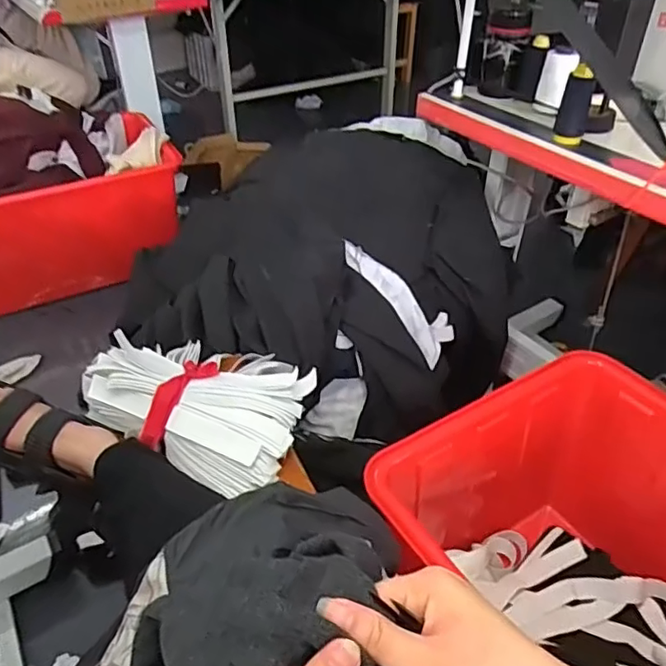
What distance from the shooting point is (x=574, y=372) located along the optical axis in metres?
1.044

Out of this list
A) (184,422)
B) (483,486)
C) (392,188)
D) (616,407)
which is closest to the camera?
(184,422)

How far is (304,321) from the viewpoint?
1016 millimetres

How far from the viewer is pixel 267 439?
78.9 cm

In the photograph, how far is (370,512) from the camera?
2.521 ft

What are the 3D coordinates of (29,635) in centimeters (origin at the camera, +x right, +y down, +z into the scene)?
(-53.8, 53.5, 103.6)

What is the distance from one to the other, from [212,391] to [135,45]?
72.00 inches

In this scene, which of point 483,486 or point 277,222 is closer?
point 277,222

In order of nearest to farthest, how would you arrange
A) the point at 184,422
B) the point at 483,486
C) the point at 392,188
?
the point at 184,422, the point at 483,486, the point at 392,188

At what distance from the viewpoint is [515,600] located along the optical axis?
3.310 ft

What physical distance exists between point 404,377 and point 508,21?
685mm

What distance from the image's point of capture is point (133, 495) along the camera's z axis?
3.817ft

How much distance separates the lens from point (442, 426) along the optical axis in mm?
929

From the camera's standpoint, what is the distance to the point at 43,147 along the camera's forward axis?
1.885 metres

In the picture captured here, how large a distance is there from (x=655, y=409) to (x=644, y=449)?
106 millimetres

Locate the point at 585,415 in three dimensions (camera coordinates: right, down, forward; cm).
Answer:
(47.6, 15.4, 110.1)

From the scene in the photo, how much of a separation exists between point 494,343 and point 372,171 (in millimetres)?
466

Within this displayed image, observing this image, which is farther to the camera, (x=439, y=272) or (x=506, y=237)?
(x=506, y=237)

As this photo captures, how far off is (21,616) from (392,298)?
883mm

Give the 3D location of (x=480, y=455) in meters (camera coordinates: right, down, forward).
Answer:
(0.256, 0.213, 1.018)

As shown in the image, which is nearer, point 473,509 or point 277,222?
point 277,222

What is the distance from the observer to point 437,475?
97.6 cm

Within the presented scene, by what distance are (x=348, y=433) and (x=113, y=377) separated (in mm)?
461
